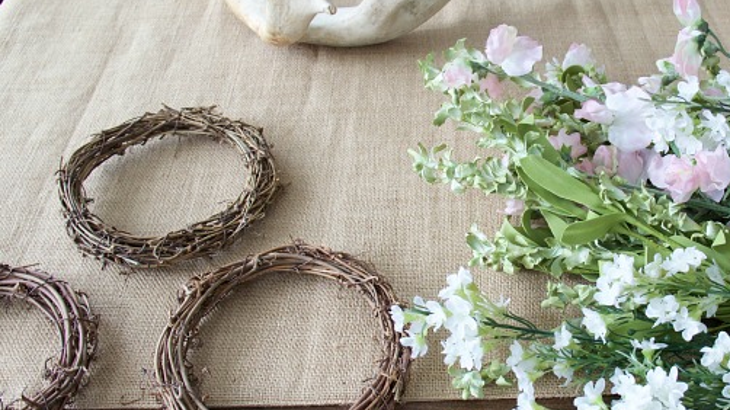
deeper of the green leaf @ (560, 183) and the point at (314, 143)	the point at (314, 143)
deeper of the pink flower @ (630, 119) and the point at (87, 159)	the point at (87, 159)
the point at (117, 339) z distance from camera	32.5 inches
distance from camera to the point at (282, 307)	33.4 inches
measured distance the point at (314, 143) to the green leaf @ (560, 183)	11.1 inches
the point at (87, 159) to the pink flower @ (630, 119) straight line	16.7 inches
